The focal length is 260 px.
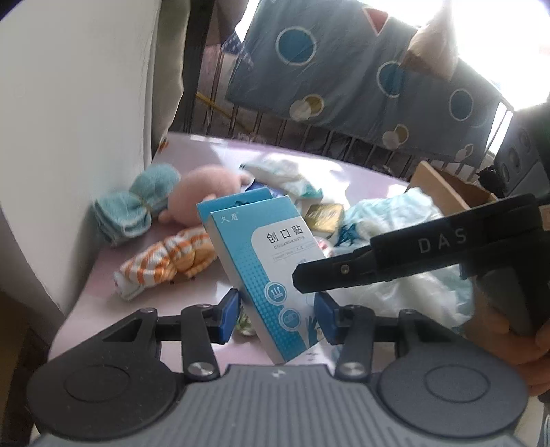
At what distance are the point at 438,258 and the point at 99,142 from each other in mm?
331

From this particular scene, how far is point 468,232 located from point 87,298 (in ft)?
1.014

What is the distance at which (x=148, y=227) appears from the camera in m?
0.286

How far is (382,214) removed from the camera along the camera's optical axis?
1.027 ft

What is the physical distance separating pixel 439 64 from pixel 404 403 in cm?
116.0

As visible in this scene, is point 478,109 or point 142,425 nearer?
point 142,425

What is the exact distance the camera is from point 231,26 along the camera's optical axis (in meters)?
0.485

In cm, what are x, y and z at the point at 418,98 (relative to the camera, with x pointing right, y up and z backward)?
(81.4, 77.9, -115.8)

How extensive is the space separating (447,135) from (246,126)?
1.262 m

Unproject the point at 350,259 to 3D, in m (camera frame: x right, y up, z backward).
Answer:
(0.034, -0.012, -0.115)

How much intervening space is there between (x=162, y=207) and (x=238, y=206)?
202mm

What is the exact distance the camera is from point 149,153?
0.397 metres

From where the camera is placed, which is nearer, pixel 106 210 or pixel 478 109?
pixel 106 210

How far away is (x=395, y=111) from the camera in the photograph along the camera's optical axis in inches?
48.50

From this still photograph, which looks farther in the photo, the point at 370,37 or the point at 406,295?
the point at 370,37

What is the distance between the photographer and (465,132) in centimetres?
124.4

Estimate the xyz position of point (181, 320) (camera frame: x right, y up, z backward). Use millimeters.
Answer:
(-36, -32, -88)

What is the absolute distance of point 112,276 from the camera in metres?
0.241

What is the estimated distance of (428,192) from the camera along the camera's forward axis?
394 millimetres

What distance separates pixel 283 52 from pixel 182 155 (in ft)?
3.347

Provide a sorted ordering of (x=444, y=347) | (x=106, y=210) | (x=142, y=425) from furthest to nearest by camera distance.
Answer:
(x=106, y=210)
(x=444, y=347)
(x=142, y=425)

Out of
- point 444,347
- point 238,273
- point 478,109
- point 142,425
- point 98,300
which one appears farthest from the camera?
point 478,109

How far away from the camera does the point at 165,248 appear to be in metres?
0.235
